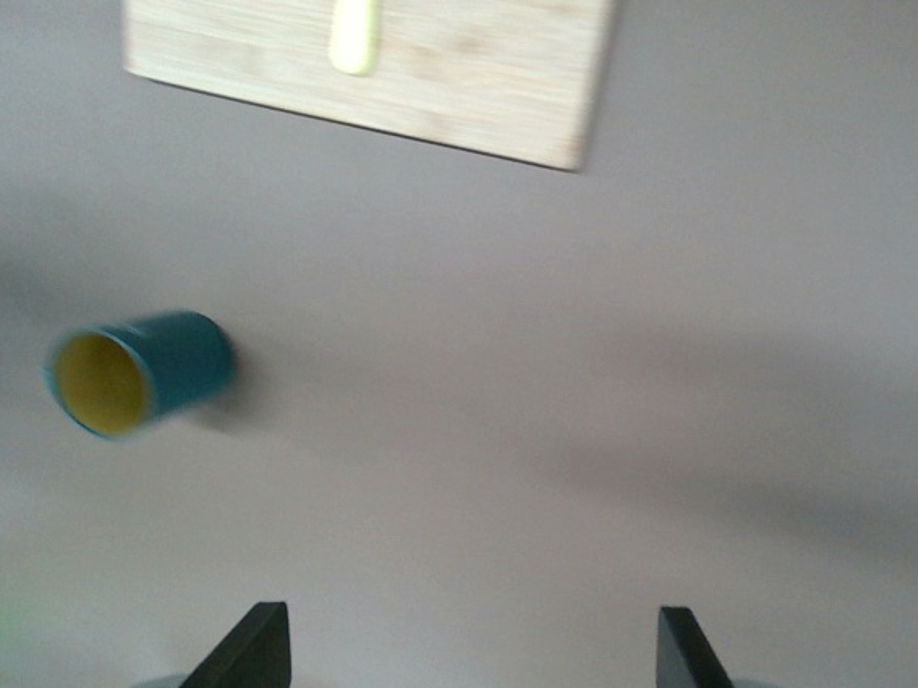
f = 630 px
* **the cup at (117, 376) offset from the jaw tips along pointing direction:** 13 inches.
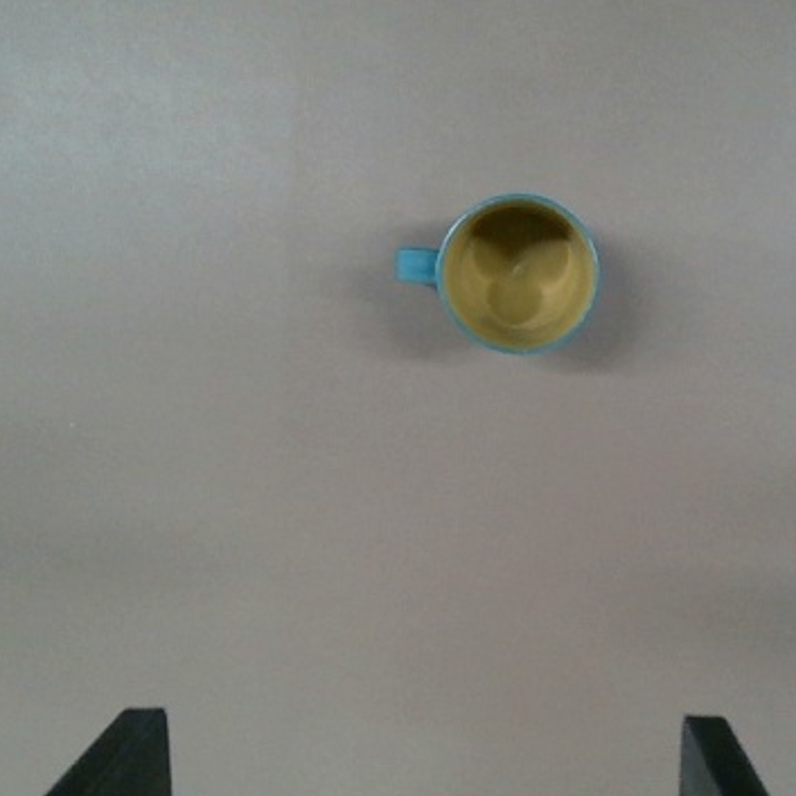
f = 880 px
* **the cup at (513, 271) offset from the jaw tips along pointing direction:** 15 inches.
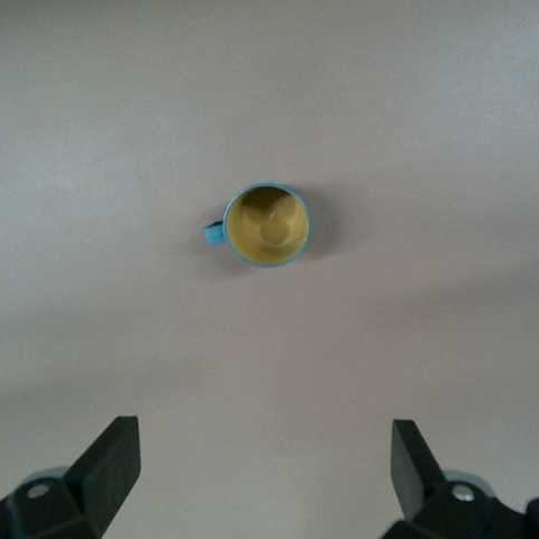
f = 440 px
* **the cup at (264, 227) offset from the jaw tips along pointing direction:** 14 inches.
